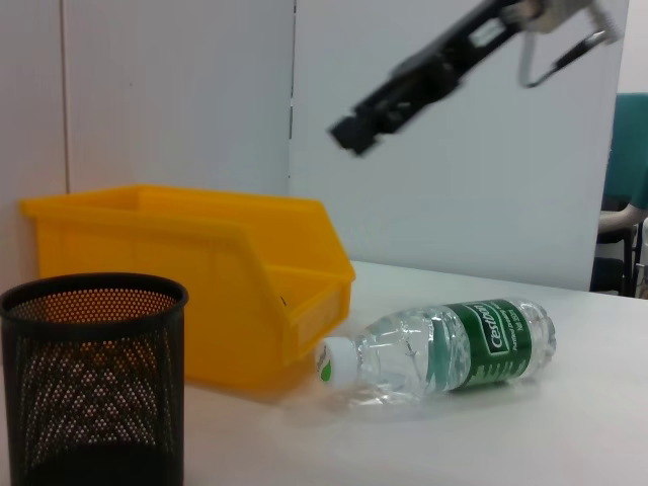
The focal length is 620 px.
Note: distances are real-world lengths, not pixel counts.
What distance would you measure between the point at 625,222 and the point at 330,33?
3.261 feet

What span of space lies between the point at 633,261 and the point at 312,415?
7.435 ft

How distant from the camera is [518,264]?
0.78m

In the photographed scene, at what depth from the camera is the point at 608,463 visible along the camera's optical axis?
0.36 metres

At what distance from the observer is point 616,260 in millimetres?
2332

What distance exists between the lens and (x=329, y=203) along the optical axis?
2.802 feet

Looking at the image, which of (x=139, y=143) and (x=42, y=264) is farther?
(x=139, y=143)

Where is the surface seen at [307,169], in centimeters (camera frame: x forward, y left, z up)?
(85.6, 1.3, 10.6)

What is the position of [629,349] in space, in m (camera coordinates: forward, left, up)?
(0.548, -0.275, -0.092)

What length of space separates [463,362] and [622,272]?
2.17m

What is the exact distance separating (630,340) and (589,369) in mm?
98

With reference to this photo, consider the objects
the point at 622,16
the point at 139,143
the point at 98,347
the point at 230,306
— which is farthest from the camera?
the point at 622,16

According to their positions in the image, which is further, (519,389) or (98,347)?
(519,389)

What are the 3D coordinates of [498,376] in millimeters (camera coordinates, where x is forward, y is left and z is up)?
(436, -128, -92)

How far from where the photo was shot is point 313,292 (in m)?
0.51

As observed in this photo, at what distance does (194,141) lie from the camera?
0.65 metres

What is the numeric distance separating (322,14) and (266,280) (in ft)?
1.72

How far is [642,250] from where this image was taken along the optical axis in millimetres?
2320

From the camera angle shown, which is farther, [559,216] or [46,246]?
[559,216]

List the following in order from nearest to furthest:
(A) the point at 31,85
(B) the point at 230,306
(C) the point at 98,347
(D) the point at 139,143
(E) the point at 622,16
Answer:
(C) the point at 98,347
(B) the point at 230,306
(A) the point at 31,85
(D) the point at 139,143
(E) the point at 622,16

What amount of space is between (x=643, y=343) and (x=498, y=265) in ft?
0.80

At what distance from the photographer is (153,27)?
570mm

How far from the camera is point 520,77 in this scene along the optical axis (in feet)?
2.42
